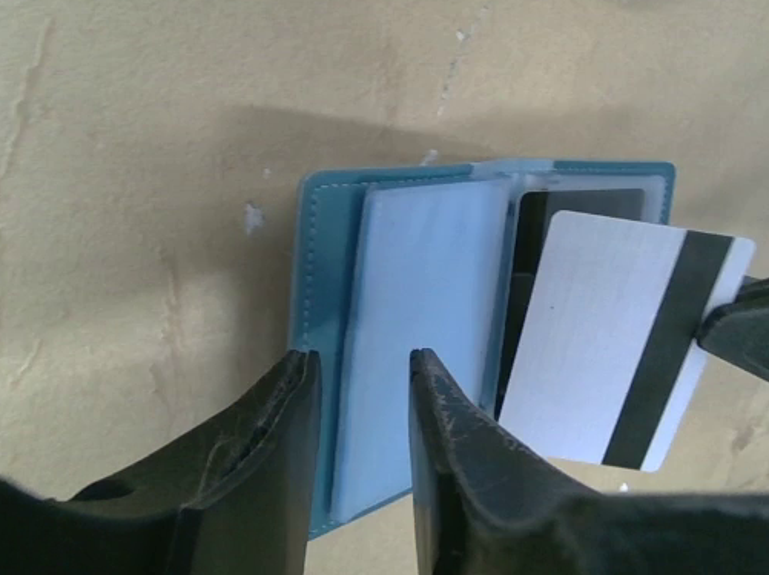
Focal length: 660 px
Confirm or deny: the thin striped card is wider than 4 centimetres. Reply YES or NO. YES
What's the distance from my viewpoint to the thin striped card in centimetres? Number only. 18.6
